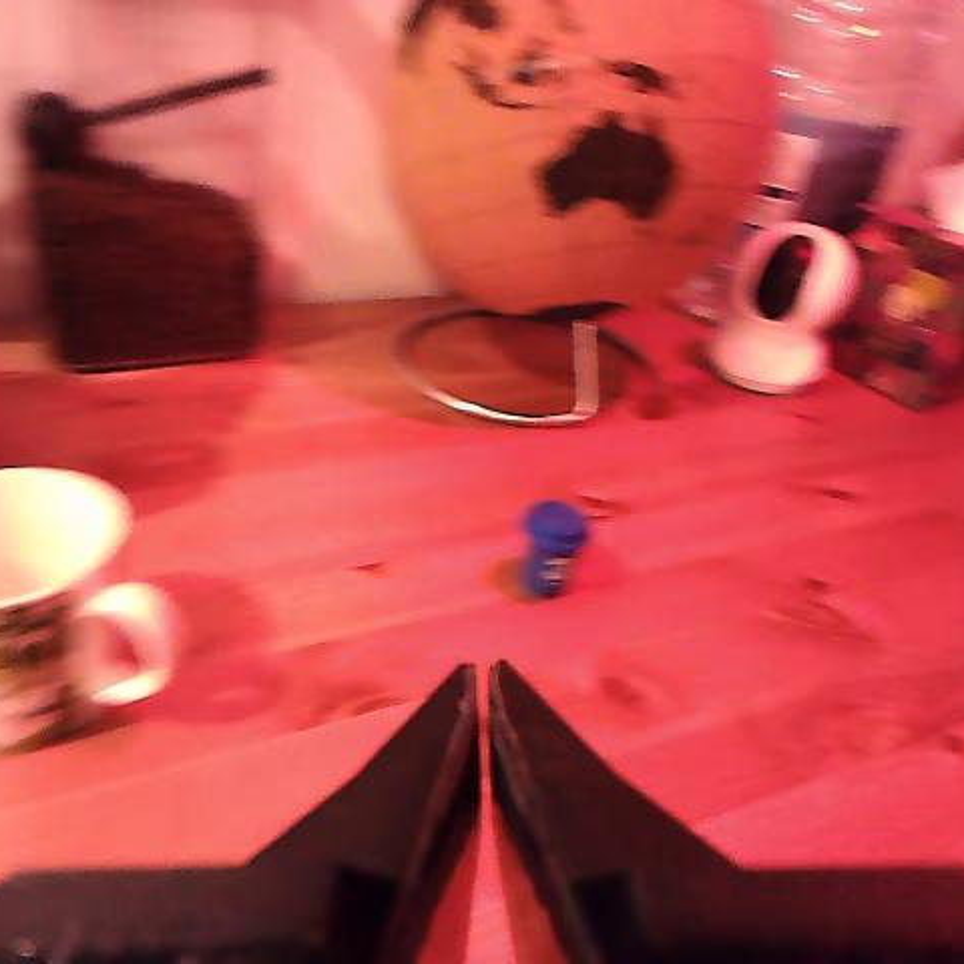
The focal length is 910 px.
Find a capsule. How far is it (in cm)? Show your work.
Pixel: (555, 547)
Edges: (551, 596), (559, 500)
Apparent span = √((559 - 551)² + (596 - 500)²) = 96 px
Actual span ≈ 4.8 cm
Depth = focal length × actual span / apparent span = 910 × 4.8 / 96 = 45.5 cm
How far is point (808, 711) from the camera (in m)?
0.411
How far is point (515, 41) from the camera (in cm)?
46.5
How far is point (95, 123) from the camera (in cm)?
57.5
